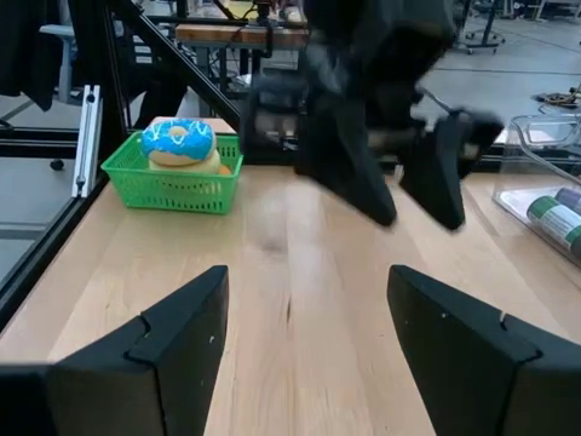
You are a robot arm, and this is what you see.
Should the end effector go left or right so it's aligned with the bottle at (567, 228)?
Right.
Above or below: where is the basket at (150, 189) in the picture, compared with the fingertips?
Above.
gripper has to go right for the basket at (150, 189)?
No.
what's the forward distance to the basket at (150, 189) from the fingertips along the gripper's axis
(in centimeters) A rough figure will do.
32 centimeters.
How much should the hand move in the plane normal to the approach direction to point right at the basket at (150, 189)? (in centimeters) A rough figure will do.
Left by 15 centimeters, down by 7 centimeters.
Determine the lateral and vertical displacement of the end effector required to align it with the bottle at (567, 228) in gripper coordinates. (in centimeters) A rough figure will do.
Right by 29 centimeters, down by 10 centimeters.
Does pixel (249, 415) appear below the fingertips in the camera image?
Yes.
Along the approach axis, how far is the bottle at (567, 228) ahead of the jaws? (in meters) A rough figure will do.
0.28 meters.
